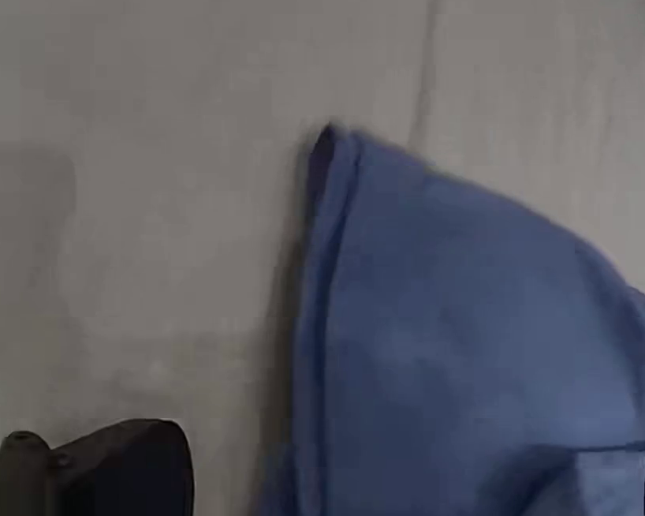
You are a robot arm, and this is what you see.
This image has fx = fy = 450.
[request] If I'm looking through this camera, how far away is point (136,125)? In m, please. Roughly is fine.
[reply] 0.12 m
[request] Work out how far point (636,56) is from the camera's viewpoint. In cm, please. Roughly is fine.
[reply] 42 cm
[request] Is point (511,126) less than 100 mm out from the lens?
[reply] no
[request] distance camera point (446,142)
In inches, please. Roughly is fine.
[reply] 7 in
